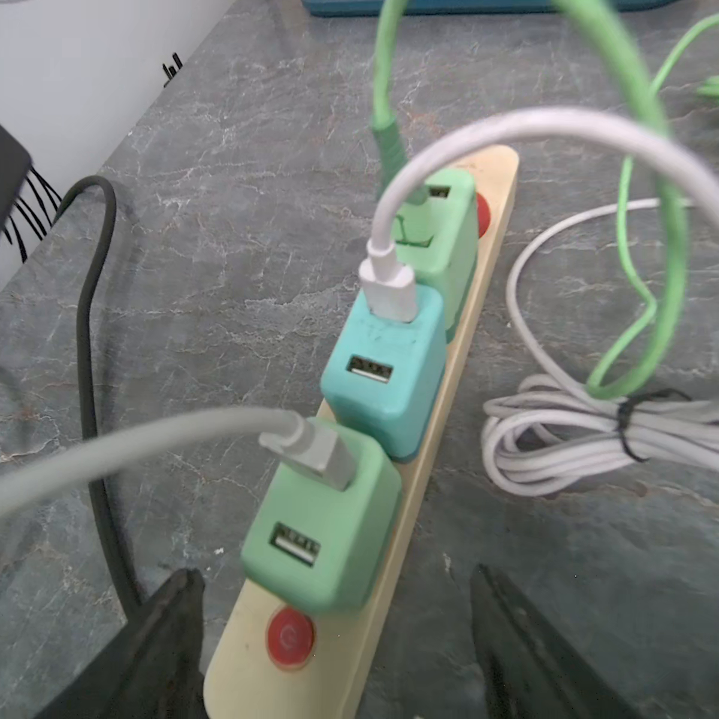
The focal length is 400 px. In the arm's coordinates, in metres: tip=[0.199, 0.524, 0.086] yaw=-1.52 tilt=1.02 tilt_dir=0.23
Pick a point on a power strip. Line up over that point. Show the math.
Power strip: pixel (328, 690)
Going straight down, the gripper lands at: (340, 588)
Gap right in the image ≈ -0.015 m
Gap up in the image ≈ -0.024 m
Image right, in the arm's axes = (cos(yaw), sin(yaw)) = (cos(-1.52), sin(-1.52)) = (0.051, -0.999)
Image up, in the arm's axes = (-sin(yaw), cos(yaw)) = (0.999, 0.051)
Move = gap right × image right + gap up × image up = -0.015 × (0.051, -0.999) + (-0.024) × (0.999, 0.051) = (-0.025, 0.014) m
Goal = tip + move = (0.199, 0.524) + (-0.025, 0.014) = (0.174, 0.538) m
Distance to move = √((-0.025)² + 0.014²) = 0.029 m
Lined up before moving (within 0.02 m)? 0.029 ≥ 0.02, so no
